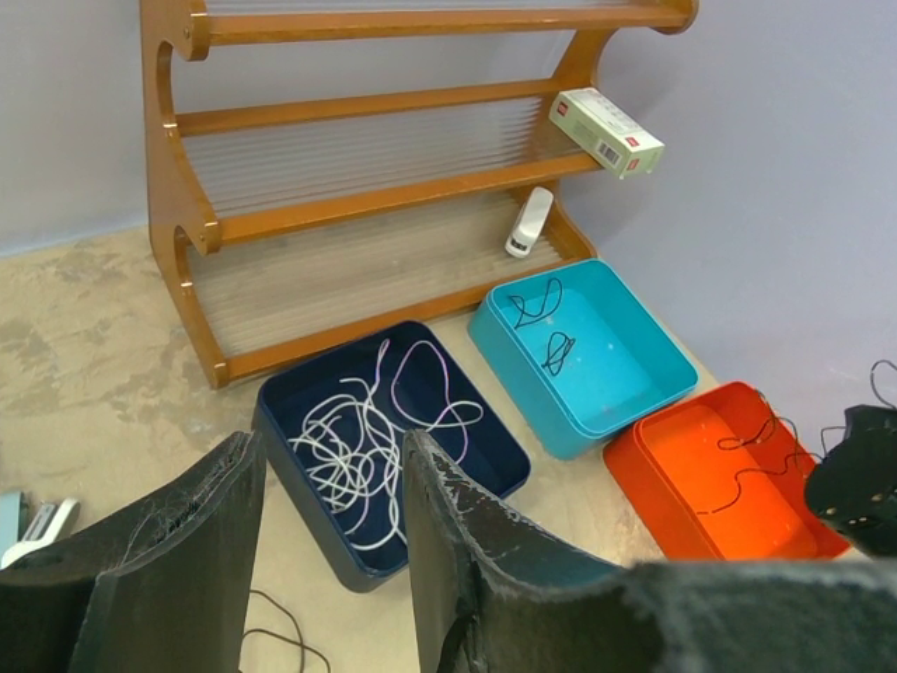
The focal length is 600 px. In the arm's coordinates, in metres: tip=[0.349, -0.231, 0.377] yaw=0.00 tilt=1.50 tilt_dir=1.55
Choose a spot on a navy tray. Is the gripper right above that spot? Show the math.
Navy tray: pixel (496, 466)
Going straight down, the gripper lands: below the image
Error right in the image ~ 0.218 m
Error up in the image ~ 0.183 m
Image right, in the arm's axes = (cos(yaw), sin(yaw)) = (cos(0.00), sin(0.00)) = (1.000, 0.000)
Image up, in the arm's axes = (-sin(yaw), cos(yaw)) = (0.000, 1.000)
Move = error right * image right + error up * image up = 0.218 * (1.000, 0.000) + 0.183 * (0.000, 1.000) = (0.218, 0.183) m
New position = tip + move = (0.349, -0.231) + (0.218, 0.183) = (0.567, -0.048) m
Length of the move = sqrt(0.218**2 + 0.183**2) = 0.285 m
Lined up (within 0.02 m)? 0.285 >= 0.02, so no
